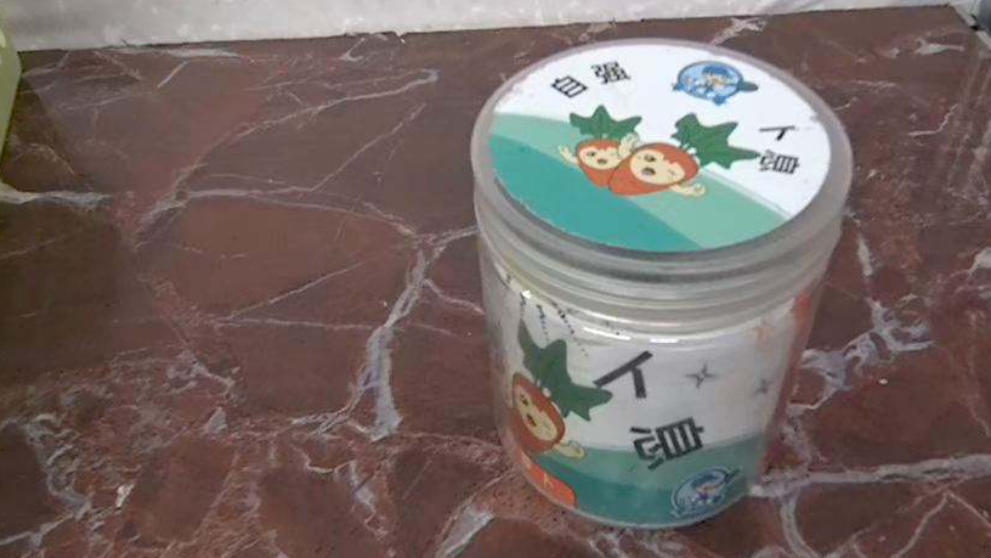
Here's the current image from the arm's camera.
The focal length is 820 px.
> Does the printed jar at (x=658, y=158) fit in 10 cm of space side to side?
yes
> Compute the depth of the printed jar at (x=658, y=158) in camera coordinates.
17.8 cm
